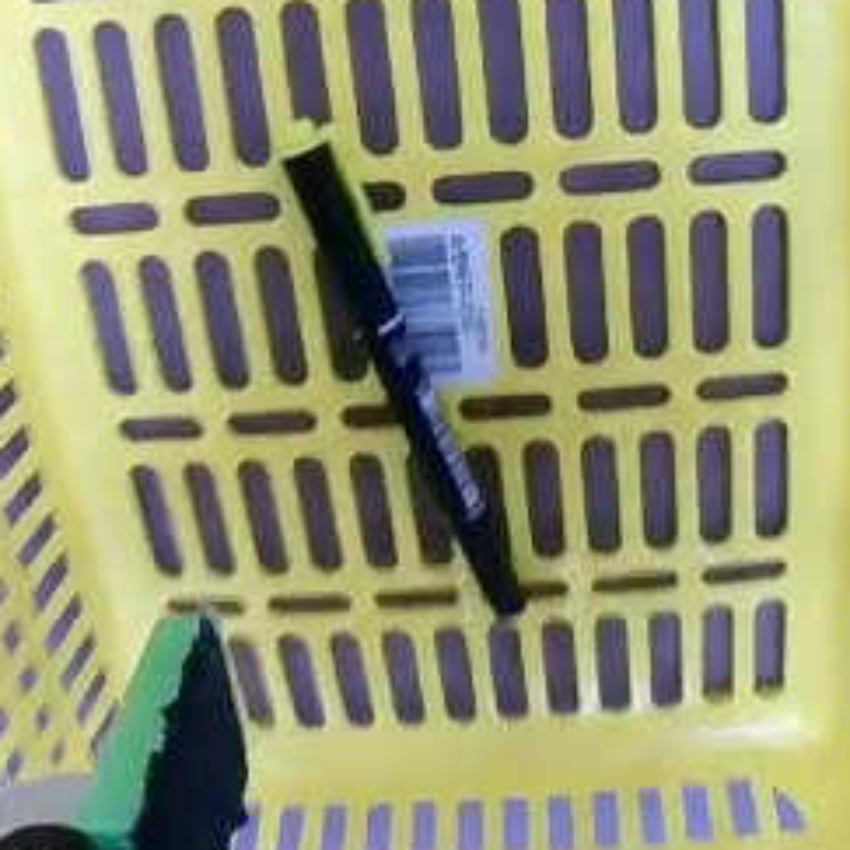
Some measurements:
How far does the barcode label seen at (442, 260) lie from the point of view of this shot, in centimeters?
27.7

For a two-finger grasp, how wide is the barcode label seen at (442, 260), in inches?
0.8

